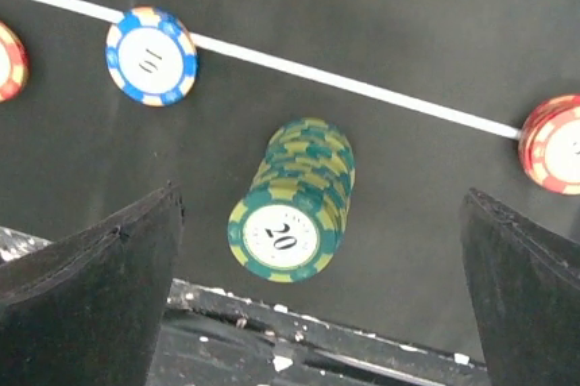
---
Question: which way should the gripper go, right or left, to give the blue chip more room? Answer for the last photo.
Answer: right

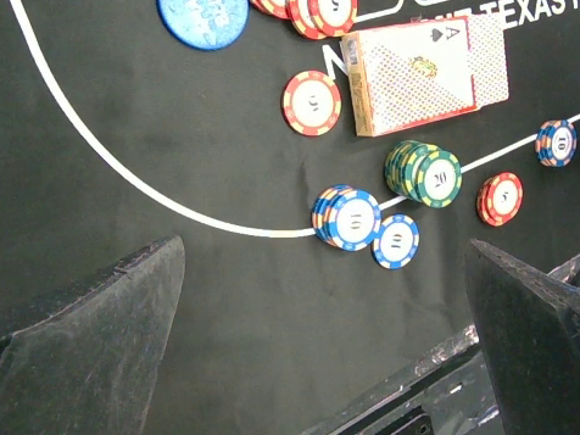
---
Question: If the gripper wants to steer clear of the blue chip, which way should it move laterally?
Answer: left

